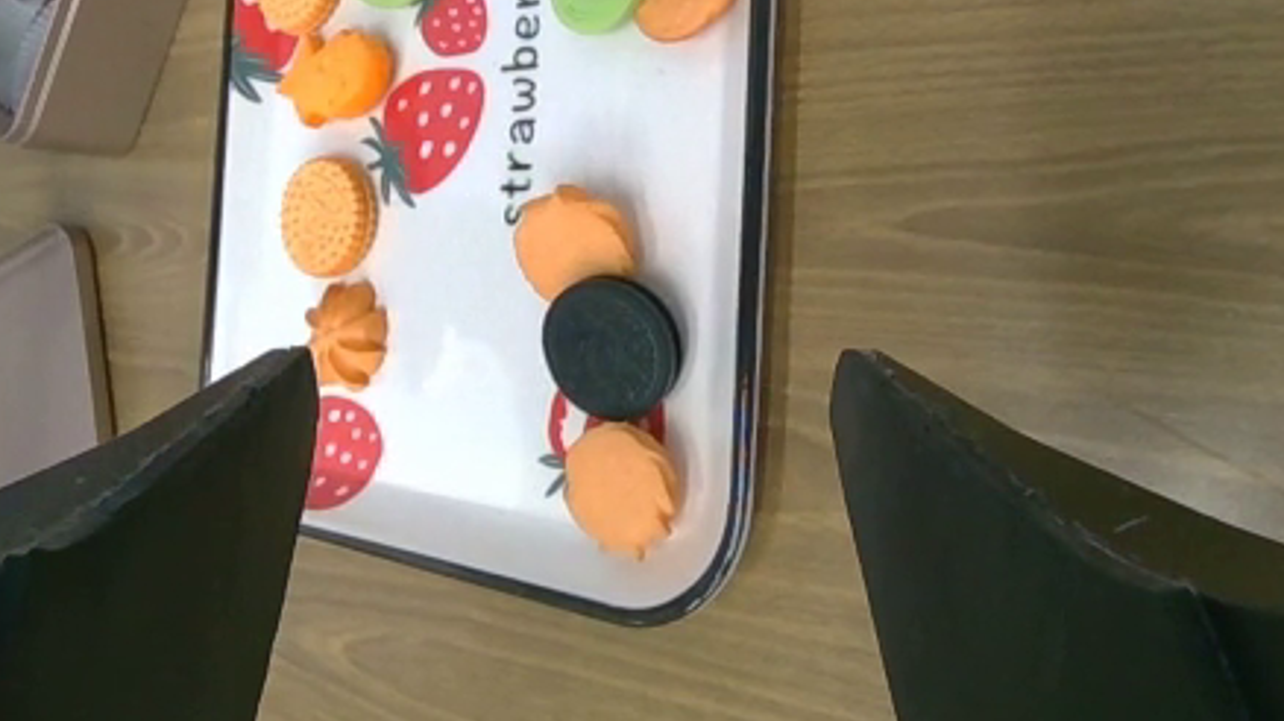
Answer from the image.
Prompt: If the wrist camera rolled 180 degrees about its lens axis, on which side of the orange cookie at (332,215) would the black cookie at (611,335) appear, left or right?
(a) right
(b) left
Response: b

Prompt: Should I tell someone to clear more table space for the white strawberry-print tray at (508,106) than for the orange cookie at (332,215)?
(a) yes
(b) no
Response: a

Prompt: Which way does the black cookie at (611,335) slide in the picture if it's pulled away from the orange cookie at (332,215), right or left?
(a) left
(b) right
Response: b

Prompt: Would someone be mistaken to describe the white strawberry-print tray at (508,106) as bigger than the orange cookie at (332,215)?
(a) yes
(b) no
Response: b

